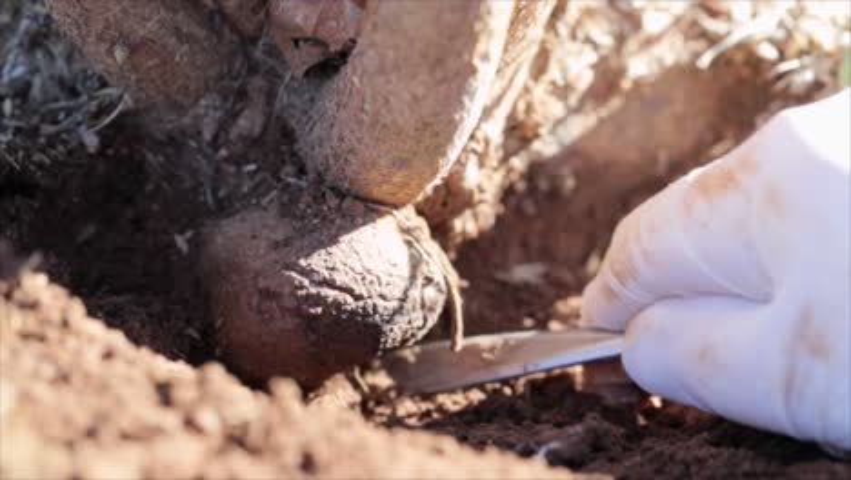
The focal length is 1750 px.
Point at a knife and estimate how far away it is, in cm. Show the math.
Pixel: (495, 357)
Edge pixels: (388, 373), (622, 340)
Span in pixels = sqrt((622 - 388)^2 + (373 - 340)^2) = 236 px
Physical span ≈ 7.3 cm
Distance = focal length * physical span / span in pixels = 1750 * 7.3 / 236 = 54.1 cm
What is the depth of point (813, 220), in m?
0.416
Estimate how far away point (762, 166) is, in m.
0.430
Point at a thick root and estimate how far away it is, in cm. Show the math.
Pixel: (317, 286)
Edge pixels: (210, 295), (442, 275)
Span in pixels = sqrt((442 - 210)^2 + (295 - 275)^2) = 233 px
Physical span ≈ 6.7 cm
Distance = focal length * physical span / span in pixels = 1750 * 6.7 / 233 = 50.3 cm
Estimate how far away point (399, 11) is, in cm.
43.1
